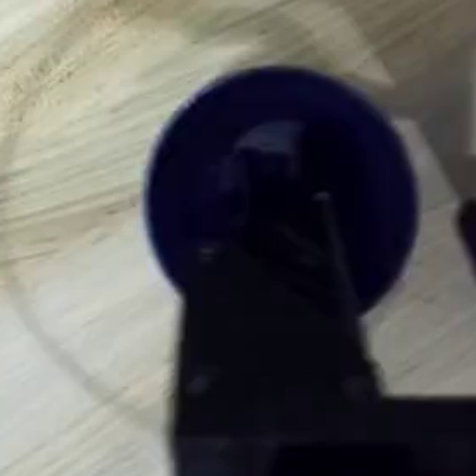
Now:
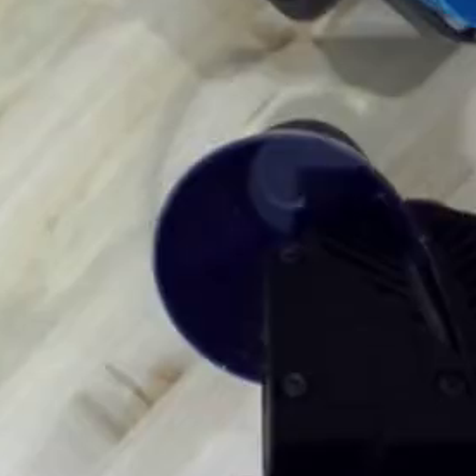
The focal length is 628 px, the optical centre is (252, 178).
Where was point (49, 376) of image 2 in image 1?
out of view
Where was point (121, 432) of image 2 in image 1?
out of view
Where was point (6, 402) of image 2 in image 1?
out of view
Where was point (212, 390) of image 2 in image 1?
out of view
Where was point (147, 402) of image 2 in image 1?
out of view
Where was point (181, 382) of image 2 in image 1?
out of view
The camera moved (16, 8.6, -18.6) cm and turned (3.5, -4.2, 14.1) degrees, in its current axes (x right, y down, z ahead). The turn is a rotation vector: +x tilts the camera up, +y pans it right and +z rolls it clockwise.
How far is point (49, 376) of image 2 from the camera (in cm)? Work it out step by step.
Match in image 1: out of view, so can't triangulate
Depth by eye ≈ 46.8 cm
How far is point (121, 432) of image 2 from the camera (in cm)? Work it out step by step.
Match in image 1: out of view, so can't triangulate
Depth by eye ≈ 46.3 cm
